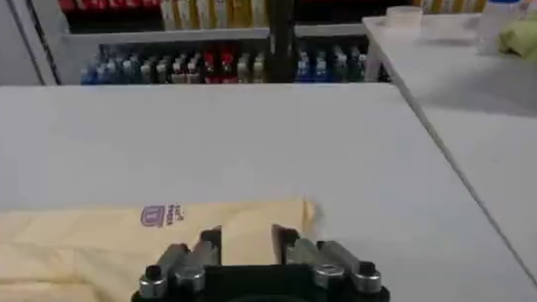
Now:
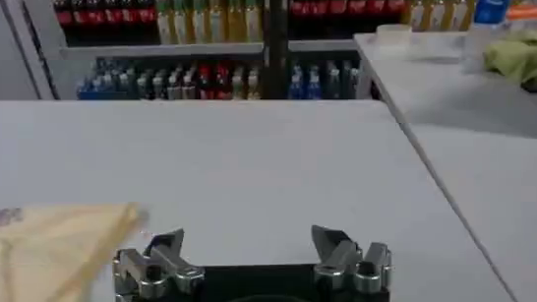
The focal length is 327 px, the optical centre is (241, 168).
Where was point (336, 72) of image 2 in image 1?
[344, 57]
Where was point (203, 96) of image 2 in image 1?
[208, 83]
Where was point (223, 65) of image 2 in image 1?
[228, 51]
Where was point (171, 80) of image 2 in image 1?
[175, 67]
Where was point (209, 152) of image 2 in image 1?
[217, 137]
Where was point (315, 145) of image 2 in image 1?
[325, 128]
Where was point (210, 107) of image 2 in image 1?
[218, 92]
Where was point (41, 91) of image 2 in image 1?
[45, 79]
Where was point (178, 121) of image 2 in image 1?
[184, 106]
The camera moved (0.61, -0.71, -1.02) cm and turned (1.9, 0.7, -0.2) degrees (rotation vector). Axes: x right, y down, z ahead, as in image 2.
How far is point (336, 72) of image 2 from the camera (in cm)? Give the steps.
In image 1: (344, 57)
Lens distortion: small
Without the rotation = (344, 57) rotated by (-1.9, -0.7, 0.2) degrees = (339, 70)
Shift in x = 339 - 336 = 3 px, too small to triangulate
Estimated depth ~ 134.3 cm
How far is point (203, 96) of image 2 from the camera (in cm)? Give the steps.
In image 1: (208, 83)
Lens distortion: small
Without the rotation = (208, 83) rotated by (-1.9, -0.7, 0.2) degrees = (205, 94)
Shift in x = 205 - 203 = 2 px, too small to triangulate
Estimated depth ~ 143.7 cm
